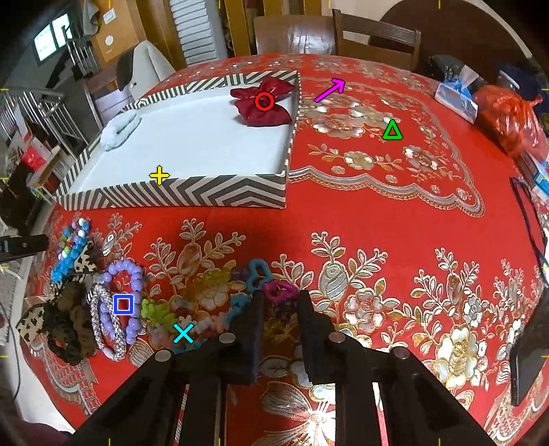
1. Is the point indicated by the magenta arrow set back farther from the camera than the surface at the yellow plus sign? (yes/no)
Yes
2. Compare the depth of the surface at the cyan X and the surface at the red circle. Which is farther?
The surface at the red circle
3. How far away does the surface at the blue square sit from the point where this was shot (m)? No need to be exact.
About 0.13 meters
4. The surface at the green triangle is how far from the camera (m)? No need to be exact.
About 0.21 meters
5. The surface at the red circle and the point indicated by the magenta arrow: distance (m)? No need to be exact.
About 0.19 meters
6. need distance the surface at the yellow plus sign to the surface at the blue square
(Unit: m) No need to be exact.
About 0.13 meters
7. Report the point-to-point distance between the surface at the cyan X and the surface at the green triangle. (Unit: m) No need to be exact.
About 0.30 meters
